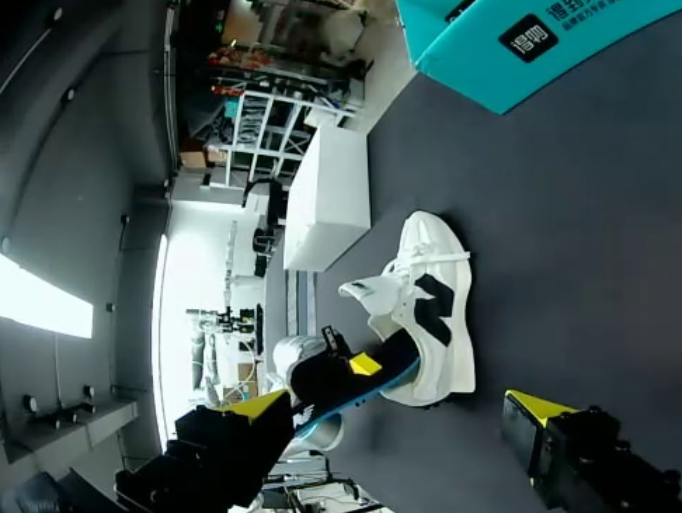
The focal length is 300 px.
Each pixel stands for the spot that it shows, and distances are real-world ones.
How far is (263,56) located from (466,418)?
154.39 inches

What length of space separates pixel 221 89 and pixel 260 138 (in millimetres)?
1061

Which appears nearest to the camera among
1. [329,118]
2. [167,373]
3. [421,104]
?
[421,104]

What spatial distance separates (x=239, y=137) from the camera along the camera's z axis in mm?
3782

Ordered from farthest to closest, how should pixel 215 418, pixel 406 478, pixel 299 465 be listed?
pixel 299 465, pixel 406 478, pixel 215 418

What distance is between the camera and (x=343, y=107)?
10.853 feet

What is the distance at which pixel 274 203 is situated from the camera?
12.447 feet

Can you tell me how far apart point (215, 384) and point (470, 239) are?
2623 mm

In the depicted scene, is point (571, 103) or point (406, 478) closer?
point (571, 103)

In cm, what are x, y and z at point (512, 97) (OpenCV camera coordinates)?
(21.6, -22.5, 30.7)

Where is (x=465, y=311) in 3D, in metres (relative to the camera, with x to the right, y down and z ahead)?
(0.173, 0.076, 0.382)

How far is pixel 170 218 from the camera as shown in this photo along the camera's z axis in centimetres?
465.8

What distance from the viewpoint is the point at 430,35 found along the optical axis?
348mm

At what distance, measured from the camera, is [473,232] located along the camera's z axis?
0.387 m

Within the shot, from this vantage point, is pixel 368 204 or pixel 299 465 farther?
pixel 299 465

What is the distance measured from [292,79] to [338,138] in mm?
2934

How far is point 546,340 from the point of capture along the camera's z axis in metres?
0.254

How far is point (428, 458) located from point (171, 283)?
16.420 ft

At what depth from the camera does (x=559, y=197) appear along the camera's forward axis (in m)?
0.258

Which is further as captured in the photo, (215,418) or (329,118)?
(329,118)

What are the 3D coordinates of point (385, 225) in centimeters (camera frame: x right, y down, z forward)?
(9.5, -6.8, 63.8)

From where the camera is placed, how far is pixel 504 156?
34.1 cm

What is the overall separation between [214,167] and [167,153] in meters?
0.971
